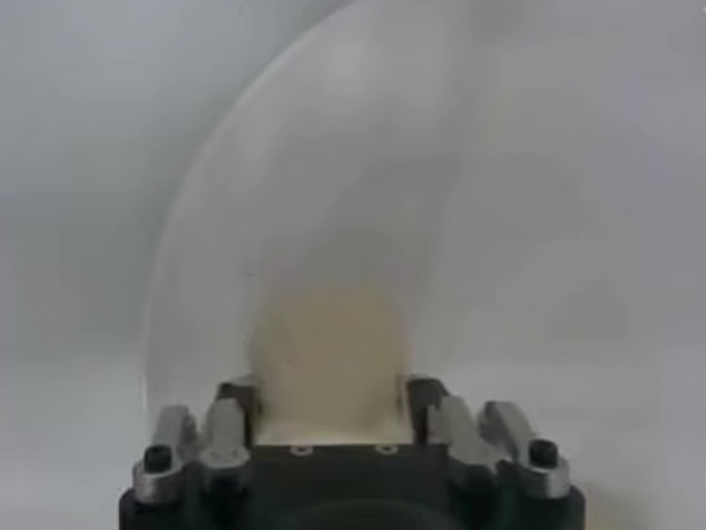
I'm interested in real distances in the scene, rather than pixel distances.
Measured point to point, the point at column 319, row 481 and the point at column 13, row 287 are 166 mm apart.
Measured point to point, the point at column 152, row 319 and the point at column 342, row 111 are 110 mm apart.
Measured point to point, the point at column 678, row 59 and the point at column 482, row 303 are 120 mm apart.
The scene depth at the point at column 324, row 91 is 222 mm.
